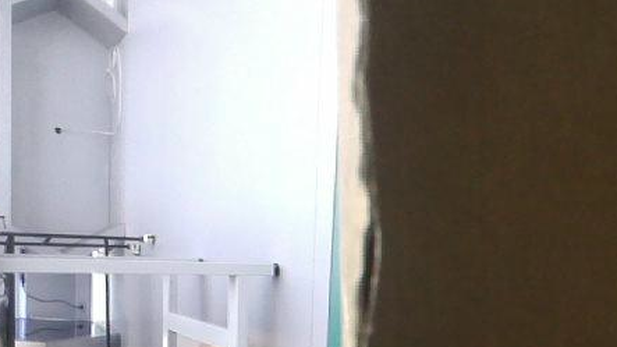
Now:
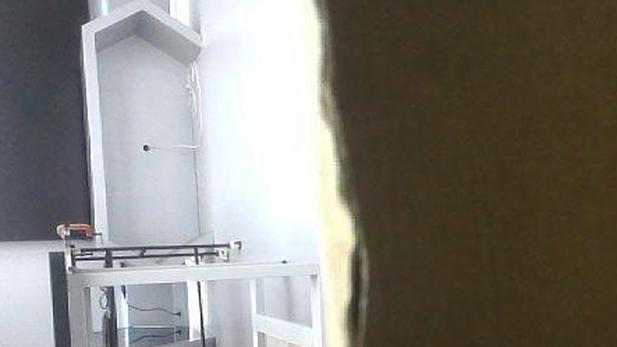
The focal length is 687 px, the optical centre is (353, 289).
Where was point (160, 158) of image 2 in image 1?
[73, 142]
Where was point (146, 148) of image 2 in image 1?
[58, 130]
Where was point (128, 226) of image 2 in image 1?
[32, 211]
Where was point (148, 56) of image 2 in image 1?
[66, 36]
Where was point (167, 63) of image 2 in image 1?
[88, 44]
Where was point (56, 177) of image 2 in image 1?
out of view
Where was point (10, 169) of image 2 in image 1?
out of view
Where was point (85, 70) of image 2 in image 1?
out of view
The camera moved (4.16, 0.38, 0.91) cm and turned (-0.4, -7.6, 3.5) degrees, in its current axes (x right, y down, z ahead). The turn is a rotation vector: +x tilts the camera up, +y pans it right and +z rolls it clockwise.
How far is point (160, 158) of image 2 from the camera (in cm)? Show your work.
Same point in image 1: (73, 142)
Lens distortion: small
With the camera's turn undone = (73, 142) rotated by (0.4, 7.6, -3.5) degrees = (166, 157)
Shift in x = 166 - 160 = 6 px, too small to triangulate
Depth: about 452.2 cm
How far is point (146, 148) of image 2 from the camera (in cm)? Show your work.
Same point in image 1: (58, 130)
Lens distortion: small
With the camera's turn undone = (58, 130) rotated by (0.4, 7.6, -3.5) degrees = (152, 147)
Shift in x = 152 - 146 = 6 px, too small to triangulate
Depth: about 449.1 cm
